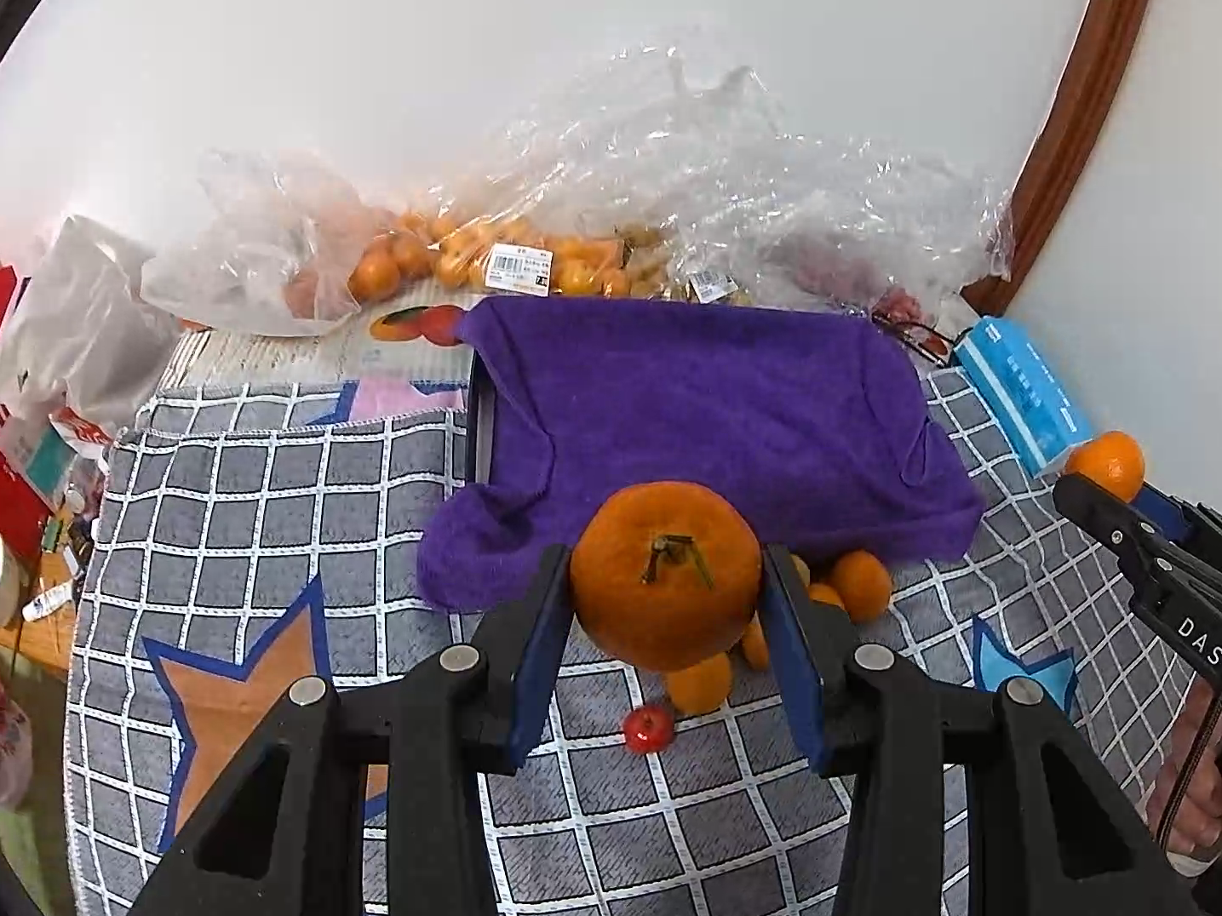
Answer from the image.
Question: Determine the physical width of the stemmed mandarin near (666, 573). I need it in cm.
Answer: 3.8 cm.

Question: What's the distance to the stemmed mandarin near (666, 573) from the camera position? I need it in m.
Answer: 0.094 m.

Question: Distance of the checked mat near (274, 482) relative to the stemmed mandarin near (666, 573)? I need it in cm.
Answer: 28.8 cm.

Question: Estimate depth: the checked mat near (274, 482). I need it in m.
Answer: 0.255 m.

